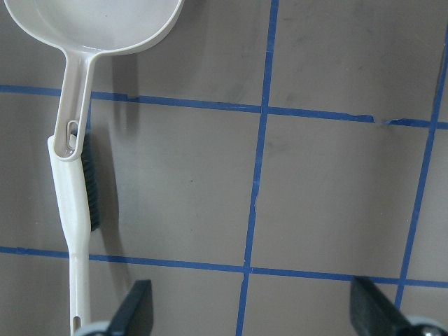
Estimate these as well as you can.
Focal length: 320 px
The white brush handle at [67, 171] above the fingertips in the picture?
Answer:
Yes.
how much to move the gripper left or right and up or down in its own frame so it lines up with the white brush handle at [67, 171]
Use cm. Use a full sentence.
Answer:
In the gripper's own frame, pointing the fingers straight at the white brush handle at [67, 171] calls for a shift of 21 cm to the left and 3 cm up.
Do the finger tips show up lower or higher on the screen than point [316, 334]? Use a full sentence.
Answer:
The finger tips are higher in the picture.
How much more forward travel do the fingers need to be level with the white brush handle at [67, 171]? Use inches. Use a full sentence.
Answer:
Along the gripper's pointing direction, the white brush handle at [67, 171] lies ahead of the fingertips by 10 in.
